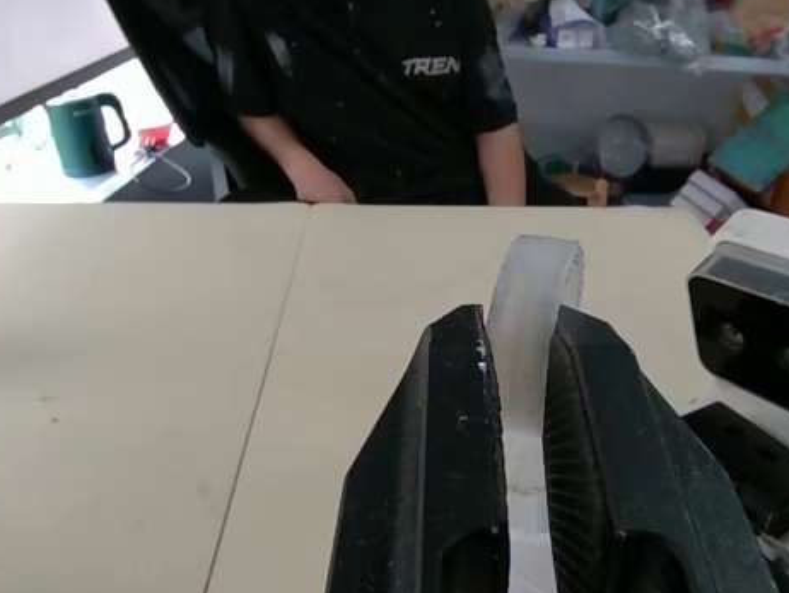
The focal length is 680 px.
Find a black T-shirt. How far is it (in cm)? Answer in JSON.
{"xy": [368, 50], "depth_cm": 90.5}
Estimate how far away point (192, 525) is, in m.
0.339
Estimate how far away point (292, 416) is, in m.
0.412
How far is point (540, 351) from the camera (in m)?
0.094
